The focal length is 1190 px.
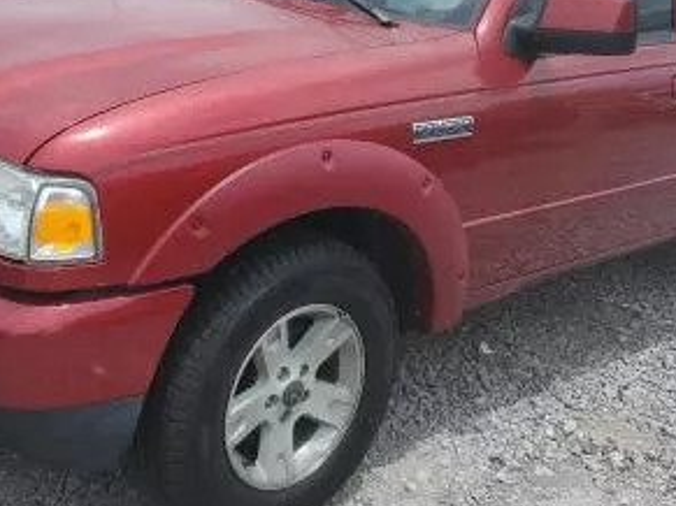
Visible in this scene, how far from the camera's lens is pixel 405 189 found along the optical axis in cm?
324

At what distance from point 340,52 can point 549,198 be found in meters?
1.00

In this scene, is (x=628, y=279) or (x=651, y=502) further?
(x=628, y=279)

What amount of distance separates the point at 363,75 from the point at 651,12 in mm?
1524

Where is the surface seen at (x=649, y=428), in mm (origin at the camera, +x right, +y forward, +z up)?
(1084, 4192, -608)

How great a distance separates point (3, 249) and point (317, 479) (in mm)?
1176

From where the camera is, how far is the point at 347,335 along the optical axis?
3.31 meters

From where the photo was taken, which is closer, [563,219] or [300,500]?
[300,500]

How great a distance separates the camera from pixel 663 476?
386cm

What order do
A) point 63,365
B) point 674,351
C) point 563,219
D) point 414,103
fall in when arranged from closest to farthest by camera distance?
point 63,365, point 414,103, point 563,219, point 674,351

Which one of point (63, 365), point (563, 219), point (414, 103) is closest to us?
point (63, 365)

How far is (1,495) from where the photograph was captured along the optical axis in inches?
135

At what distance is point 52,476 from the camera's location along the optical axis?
354 cm

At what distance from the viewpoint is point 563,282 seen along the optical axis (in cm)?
550

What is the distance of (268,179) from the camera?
9.48 ft

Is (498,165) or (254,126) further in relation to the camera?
(498,165)

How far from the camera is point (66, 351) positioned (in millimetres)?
2651

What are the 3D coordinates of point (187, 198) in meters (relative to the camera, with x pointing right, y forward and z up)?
(-0.35, 2.77, 0.13)

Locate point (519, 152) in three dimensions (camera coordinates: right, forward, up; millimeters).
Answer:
(554, 3634, 310)

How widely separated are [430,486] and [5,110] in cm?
177

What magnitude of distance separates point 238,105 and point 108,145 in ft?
1.24

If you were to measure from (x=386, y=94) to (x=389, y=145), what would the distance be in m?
0.14

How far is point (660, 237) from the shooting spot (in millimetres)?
4548
